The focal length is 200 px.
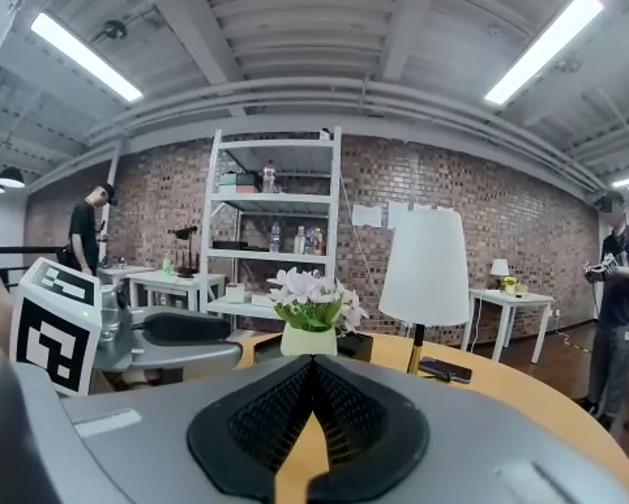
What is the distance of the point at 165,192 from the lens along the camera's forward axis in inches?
80.93

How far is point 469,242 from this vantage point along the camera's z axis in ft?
6.153

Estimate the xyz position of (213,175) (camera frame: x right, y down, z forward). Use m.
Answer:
(-0.768, -0.588, 1.361)

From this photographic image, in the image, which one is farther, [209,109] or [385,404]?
[209,109]

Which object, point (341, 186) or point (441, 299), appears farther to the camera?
point (341, 186)

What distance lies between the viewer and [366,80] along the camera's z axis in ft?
4.549

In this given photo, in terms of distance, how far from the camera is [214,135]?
2030 millimetres

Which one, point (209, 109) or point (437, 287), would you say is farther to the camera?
point (209, 109)

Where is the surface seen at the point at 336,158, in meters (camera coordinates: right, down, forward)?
(0.152, -0.659, 1.319)

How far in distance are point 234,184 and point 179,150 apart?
1.519 meters

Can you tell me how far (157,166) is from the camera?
2.073 metres

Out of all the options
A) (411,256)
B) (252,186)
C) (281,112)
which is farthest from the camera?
(281,112)

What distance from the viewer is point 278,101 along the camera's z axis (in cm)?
171.5

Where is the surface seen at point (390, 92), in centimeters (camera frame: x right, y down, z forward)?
(69.5, -146.8, 146.4)

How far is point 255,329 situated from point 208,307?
74.0 centimetres

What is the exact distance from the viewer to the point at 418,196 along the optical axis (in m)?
1.906

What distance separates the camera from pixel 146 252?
205.5 centimetres

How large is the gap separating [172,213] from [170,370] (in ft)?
8.375

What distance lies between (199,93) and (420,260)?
2.421 meters

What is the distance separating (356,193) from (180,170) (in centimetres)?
210.2

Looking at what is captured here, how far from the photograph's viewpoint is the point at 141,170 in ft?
6.847

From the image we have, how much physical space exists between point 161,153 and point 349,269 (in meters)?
2.803

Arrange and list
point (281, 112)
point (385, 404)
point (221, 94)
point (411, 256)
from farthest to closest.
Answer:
point (281, 112)
point (221, 94)
point (411, 256)
point (385, 404)
